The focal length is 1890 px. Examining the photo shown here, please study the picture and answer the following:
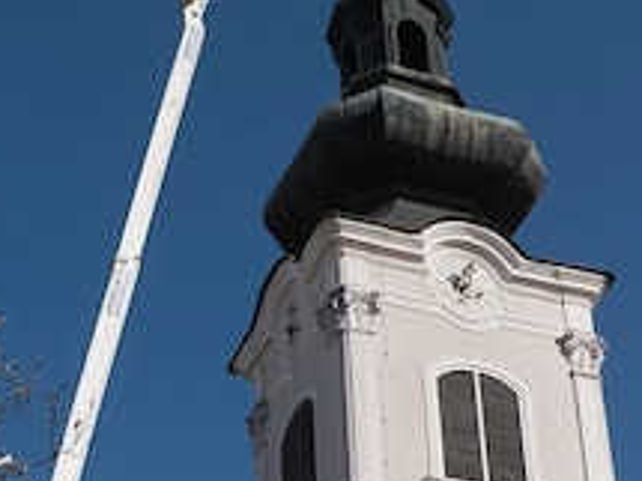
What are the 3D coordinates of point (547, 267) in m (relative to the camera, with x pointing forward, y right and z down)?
(27.77, 3.26, 0.40)

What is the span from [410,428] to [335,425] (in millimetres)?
983

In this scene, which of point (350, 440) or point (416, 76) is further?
point (416, 76)

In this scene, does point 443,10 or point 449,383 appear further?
point 443,10

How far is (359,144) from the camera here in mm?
28459

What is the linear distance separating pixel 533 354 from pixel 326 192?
422 centimetres

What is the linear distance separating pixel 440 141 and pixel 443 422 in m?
5.02

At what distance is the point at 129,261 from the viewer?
27.1 metres

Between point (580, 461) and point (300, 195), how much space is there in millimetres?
6259

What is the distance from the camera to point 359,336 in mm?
25674

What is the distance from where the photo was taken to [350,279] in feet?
86.3

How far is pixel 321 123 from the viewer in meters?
29.0

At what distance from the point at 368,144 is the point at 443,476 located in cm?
580

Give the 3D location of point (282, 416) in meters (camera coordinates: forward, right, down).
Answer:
(27.39, -0.56, 2.55)

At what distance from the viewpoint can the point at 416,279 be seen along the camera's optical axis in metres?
26.9

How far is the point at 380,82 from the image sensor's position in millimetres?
30185

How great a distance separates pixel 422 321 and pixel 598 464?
3068mm

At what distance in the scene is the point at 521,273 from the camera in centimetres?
2749

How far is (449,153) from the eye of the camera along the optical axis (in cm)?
2874

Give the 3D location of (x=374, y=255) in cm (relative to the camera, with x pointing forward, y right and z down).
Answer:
(2671, 75, 21)

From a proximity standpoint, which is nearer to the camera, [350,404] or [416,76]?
[350,404]
